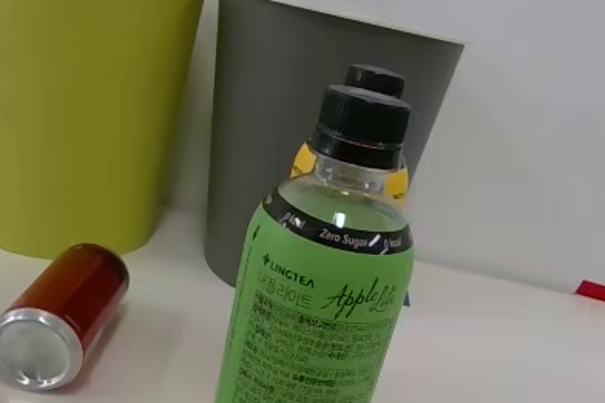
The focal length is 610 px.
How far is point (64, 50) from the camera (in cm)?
40.5
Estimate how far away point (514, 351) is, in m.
0.526
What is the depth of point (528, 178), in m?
0.626
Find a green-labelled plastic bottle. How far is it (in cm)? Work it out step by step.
Pixel: (318, 355)
Endpoints: (231, 306), (389, 341)
Apparent span = sqrt((389 - 231)**2 + (341 - 306)**2) = 162 px
True span ~ 6.0 cm
Depth = focal length * true span / apparent span = 610 * 6.0 / 162 = 22.6 cm
